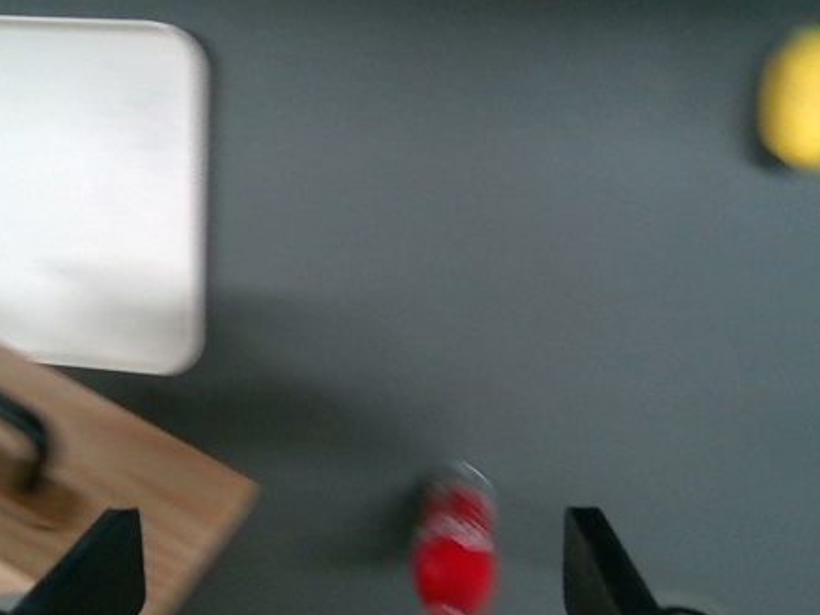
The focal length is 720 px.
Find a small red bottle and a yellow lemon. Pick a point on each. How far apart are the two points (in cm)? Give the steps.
Small red bottle: pixel (453, 565), depth: about 44.2 cm
Yellow lemon: pixel (815, 88), depth: about 44.7 cm
Offset across the image: about 37.4 cm
Depth offset = 44.7 - 44.2 = 0.5 cm
Total distance = sqrt(offset across the image^2 + depth offset^2) = sqrt(37.4^2 + 0.5^2) = 37.4 cm
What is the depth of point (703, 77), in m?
0.498
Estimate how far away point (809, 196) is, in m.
0.506
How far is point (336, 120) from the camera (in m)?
0.527
